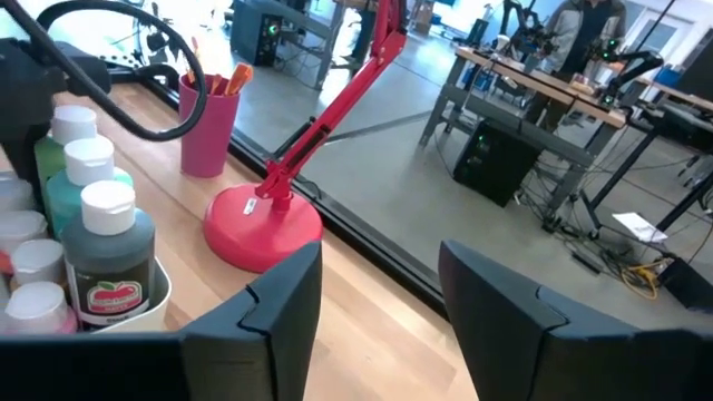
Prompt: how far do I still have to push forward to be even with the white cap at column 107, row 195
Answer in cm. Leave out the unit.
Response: 10.1

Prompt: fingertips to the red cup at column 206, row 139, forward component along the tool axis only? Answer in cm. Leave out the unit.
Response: 38.8

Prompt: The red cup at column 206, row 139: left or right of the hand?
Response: left

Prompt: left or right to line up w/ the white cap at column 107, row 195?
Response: left

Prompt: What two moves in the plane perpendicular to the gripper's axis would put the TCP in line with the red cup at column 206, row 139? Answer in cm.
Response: left: 21.1; down: 4.4

